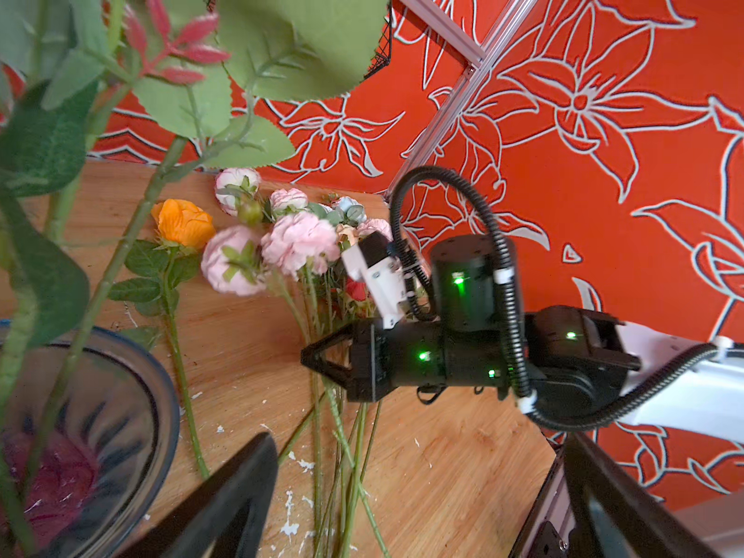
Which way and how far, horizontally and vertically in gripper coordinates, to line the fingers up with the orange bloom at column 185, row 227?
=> Left: 29.4 cm and down: 4.8 cm.
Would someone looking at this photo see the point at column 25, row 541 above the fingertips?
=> No.
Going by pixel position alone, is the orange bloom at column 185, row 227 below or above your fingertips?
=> Above.
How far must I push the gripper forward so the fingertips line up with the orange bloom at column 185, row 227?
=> 32.3 cm.
